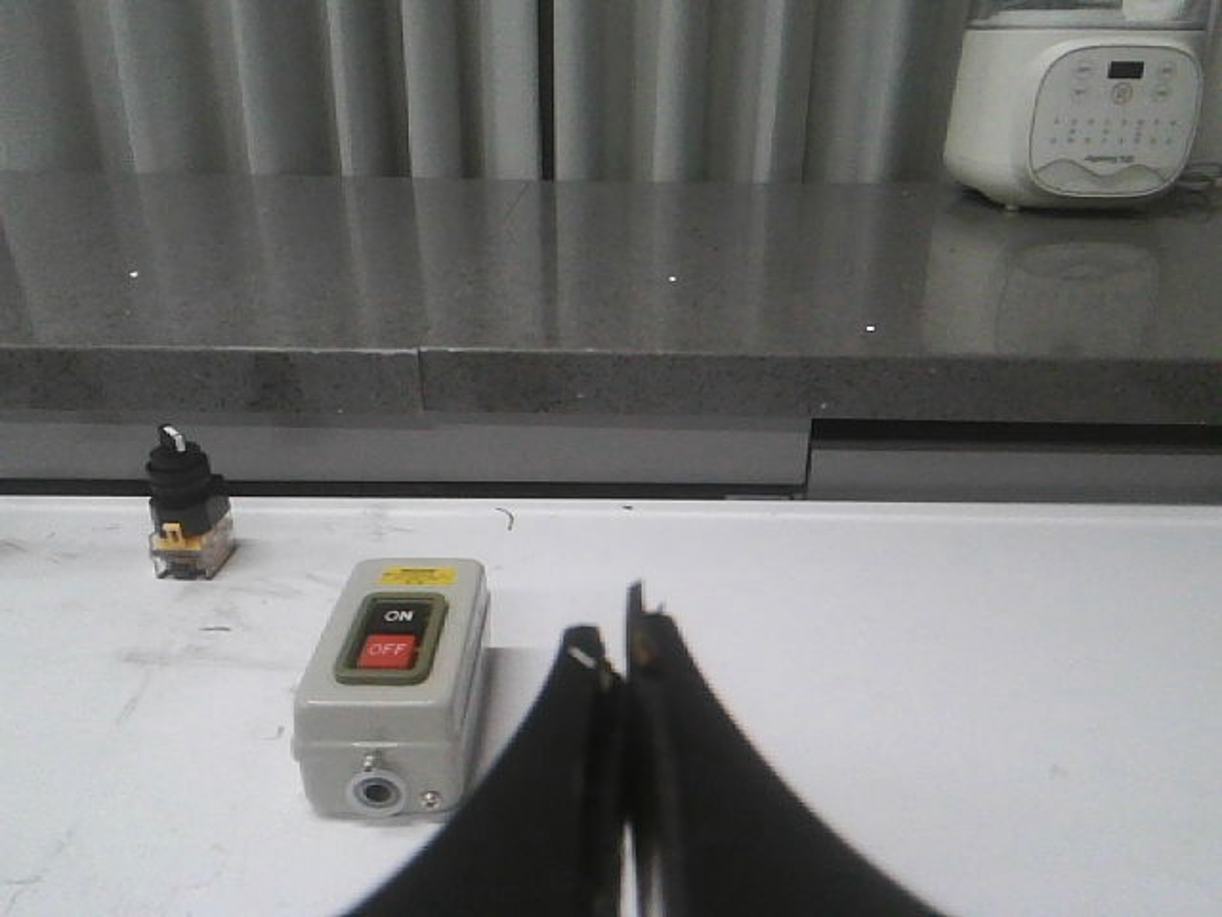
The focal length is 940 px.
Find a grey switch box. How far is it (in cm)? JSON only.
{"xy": [392, 688], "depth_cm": 32.3}
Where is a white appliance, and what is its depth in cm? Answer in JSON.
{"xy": [1079, 106], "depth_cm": 81.9}
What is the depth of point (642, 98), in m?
1.072
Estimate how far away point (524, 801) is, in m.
0.076
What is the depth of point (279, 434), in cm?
54.9
